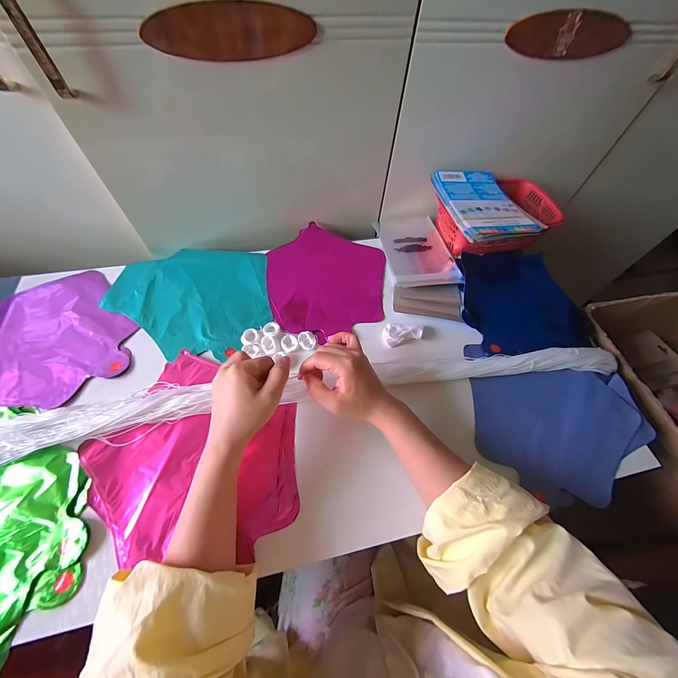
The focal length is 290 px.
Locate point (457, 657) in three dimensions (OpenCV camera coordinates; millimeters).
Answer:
(105, 282, 254)

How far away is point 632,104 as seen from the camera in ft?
1.727

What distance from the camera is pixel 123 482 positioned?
13.22 inches

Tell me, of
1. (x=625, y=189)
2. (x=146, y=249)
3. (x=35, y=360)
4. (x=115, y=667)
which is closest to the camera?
(x=115, y=667)

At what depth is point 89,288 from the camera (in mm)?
479

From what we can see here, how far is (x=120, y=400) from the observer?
375mm

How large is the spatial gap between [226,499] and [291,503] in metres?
0.087

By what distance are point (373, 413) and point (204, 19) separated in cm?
47.0

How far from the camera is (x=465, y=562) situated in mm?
265

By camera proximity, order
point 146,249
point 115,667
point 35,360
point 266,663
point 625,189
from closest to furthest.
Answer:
point 115,667
point 266,663
point 35,360
point 146,249
point 625,189

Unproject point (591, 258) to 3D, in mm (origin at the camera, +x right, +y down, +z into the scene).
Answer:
(761, -242, 868)

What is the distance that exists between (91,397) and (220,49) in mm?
464

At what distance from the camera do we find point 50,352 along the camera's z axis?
0.419 metres

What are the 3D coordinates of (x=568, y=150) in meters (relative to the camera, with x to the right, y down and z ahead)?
(0.492, -0.404, 0.619)

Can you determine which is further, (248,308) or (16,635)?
(248,308)

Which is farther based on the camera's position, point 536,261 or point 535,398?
point 536,261

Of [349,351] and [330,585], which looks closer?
[349,351]

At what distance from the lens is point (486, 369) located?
0.415 metres

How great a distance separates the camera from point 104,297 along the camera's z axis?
0.471 meters

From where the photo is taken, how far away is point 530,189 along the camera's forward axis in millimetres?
591

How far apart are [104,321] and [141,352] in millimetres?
89

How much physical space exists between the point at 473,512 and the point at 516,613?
0.243 ft

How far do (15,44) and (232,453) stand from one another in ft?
1.609
